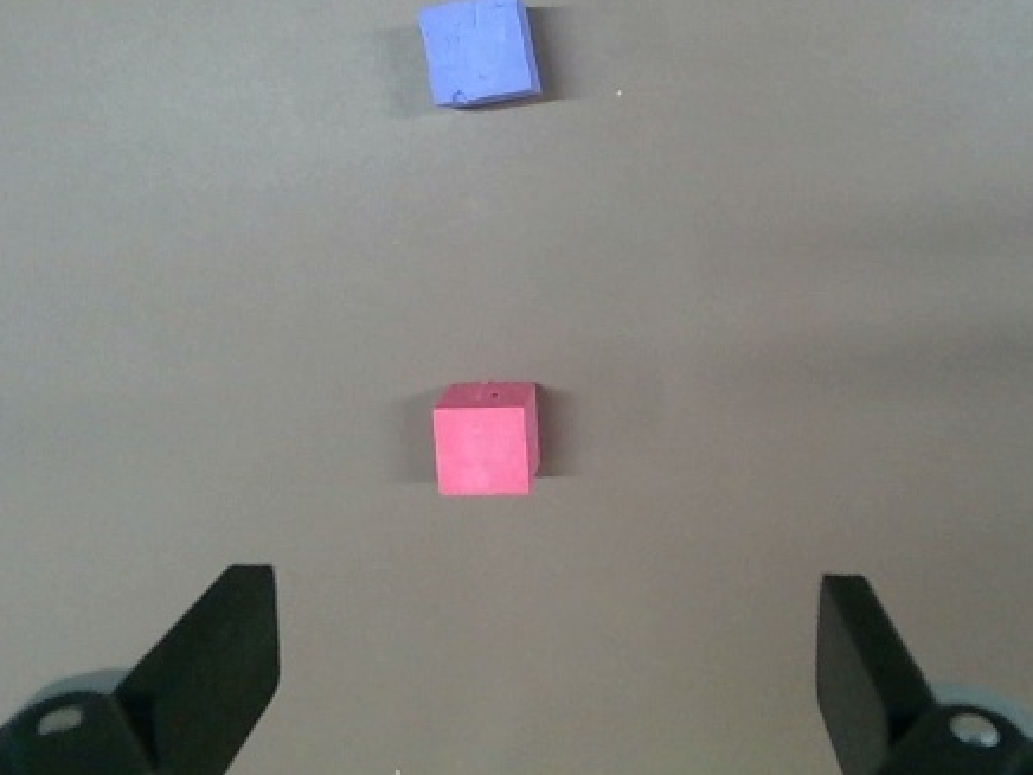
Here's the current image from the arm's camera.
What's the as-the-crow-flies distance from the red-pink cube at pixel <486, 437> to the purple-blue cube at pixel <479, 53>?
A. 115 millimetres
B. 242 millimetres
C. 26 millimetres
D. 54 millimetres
B. 242 millimetres

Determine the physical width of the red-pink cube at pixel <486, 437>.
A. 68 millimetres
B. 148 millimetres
A. 68 millimetres

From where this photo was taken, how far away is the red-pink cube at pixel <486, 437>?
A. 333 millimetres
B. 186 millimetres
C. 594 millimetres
C. 594 millimetres

